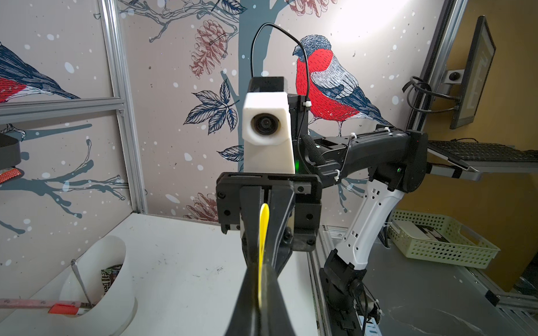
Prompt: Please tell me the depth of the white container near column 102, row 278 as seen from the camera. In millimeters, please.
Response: Somewhere near 425 millimeters.

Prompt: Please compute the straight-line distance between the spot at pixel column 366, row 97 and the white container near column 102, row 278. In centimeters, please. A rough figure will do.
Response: approx 87 centimeters

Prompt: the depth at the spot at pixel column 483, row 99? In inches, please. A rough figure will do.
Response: Estimated at 27 inches.

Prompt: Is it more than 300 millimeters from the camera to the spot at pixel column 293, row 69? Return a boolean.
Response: true

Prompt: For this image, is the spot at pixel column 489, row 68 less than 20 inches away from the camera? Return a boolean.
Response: false

